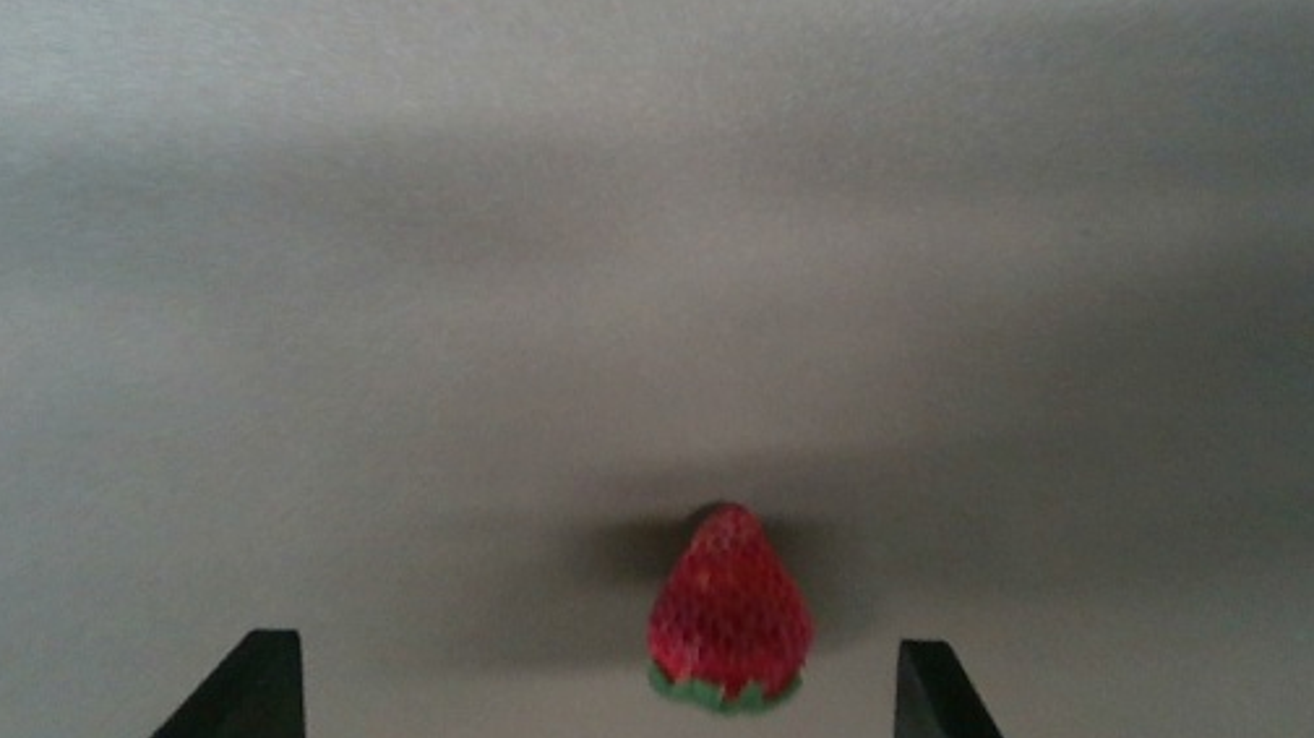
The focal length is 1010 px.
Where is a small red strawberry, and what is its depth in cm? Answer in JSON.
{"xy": [728, 632], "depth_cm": 18.2}
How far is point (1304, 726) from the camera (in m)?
0.213
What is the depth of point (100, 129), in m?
0.183
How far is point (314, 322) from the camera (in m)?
0.192
